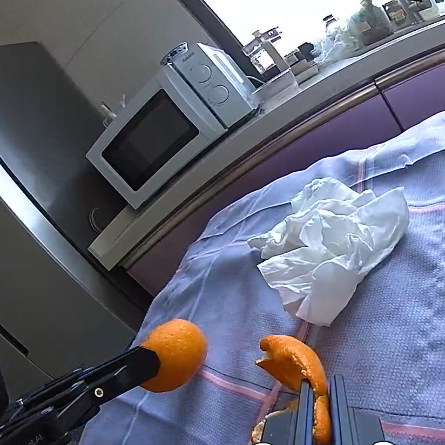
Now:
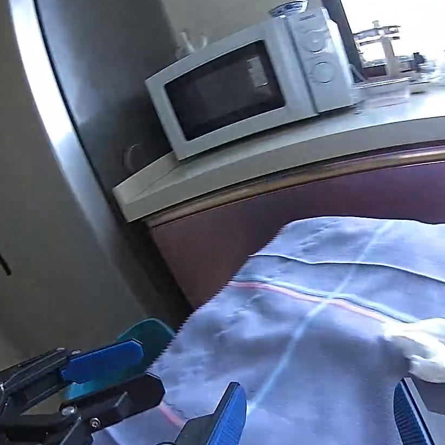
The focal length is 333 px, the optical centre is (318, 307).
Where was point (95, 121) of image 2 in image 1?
[58, 201]
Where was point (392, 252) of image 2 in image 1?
[266, 199]
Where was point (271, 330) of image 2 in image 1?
[193, 280]
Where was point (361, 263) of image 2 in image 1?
[248, 216]
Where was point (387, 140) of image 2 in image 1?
[275, 124]
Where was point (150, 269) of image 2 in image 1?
[140, 303]
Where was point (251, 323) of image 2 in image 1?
[183, 284]
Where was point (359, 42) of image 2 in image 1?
[250, 55]
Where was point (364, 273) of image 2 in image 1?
[250, 221]
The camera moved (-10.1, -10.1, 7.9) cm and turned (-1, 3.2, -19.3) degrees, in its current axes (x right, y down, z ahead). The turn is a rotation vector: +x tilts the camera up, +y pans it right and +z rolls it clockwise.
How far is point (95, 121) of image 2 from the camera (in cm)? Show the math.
Match in image 1: (58, 201)
Lens distortion: too large to triangulate
Estimated depth ≈ 52.0 cm
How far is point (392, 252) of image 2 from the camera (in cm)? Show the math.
Match in image 1: (266, 199)
Lens distortion: too large to triangulate
Estimated depth ≈ 30.0 cm
